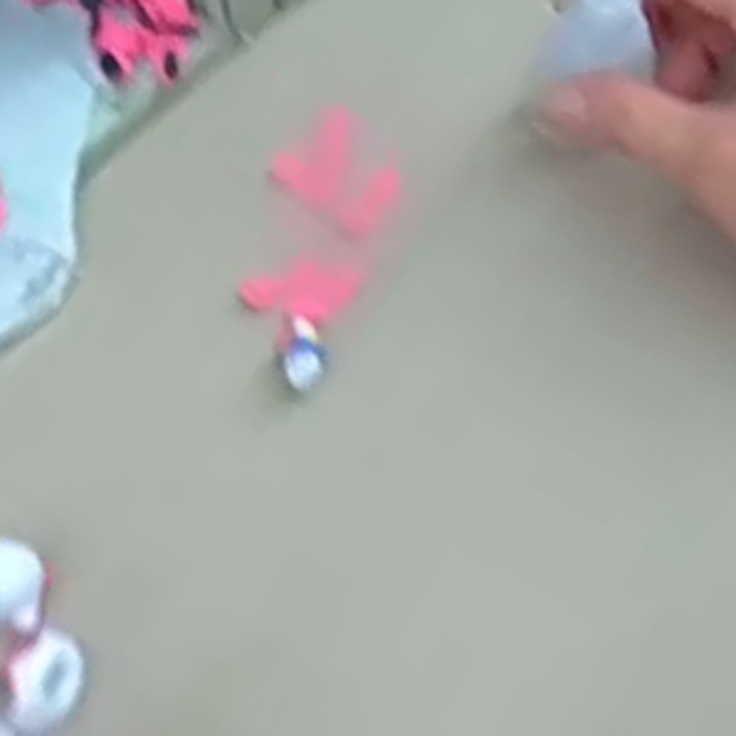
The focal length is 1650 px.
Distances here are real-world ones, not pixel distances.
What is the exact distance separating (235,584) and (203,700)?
3.6 centimetres

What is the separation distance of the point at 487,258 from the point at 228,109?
89 mm

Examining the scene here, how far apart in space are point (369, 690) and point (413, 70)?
0.617 ft

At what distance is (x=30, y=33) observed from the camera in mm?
489

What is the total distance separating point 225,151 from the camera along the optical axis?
1.605 ft

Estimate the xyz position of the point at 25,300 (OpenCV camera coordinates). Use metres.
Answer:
(-0.097, -0.019, 0.466)

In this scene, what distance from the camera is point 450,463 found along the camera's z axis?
1.609 ft

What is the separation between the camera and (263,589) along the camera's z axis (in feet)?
1.619

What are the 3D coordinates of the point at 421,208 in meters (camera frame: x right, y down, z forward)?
(0.015, -0.046, 0.477)

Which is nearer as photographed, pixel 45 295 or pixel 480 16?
pixel 45 295

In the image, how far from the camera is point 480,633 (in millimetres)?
492

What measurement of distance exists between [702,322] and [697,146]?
0.181 ft

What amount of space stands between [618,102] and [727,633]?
0.514 ft

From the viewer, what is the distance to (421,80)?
501mm

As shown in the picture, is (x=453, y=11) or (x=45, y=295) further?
(x=453, y=11)

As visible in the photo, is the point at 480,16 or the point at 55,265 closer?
the point at 55,265

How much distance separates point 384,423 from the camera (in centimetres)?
49.0

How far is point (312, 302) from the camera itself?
1.541ft

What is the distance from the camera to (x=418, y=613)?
1.620 feet

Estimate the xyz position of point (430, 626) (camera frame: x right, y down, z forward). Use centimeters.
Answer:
(1.9, 7.7, 49.3)

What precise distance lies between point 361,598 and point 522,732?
6.2 cm
